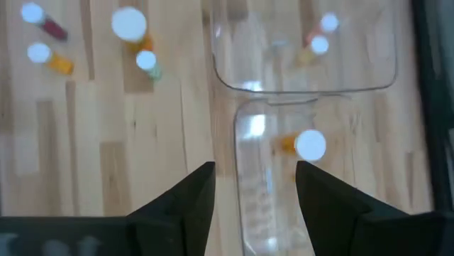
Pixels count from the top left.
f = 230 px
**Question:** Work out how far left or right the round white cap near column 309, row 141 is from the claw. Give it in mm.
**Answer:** 104 millimetres to the right.

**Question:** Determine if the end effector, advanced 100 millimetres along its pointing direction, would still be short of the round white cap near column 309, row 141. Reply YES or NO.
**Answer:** YES.

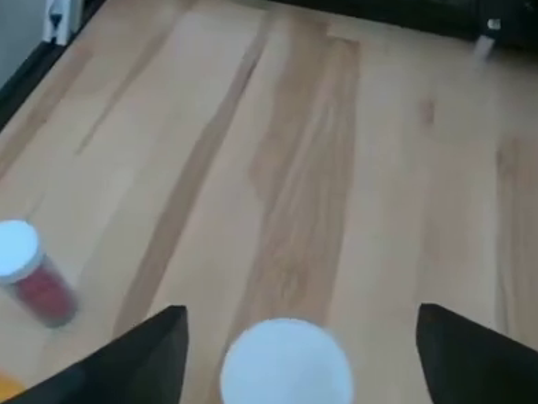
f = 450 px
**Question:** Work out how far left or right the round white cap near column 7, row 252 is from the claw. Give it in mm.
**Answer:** 107 millimetres to the left.

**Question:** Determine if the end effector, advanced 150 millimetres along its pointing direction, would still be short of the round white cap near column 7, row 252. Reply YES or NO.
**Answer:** NO.

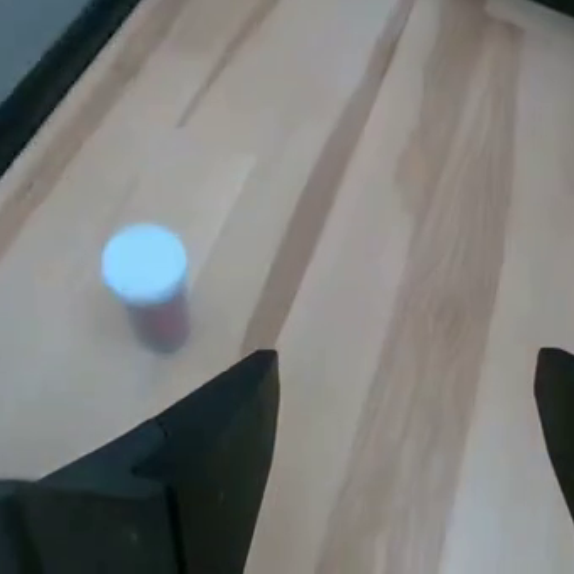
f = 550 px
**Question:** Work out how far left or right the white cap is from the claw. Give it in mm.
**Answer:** 73 millimetres to the left.

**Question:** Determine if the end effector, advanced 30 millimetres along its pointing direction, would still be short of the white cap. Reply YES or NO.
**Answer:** YES.

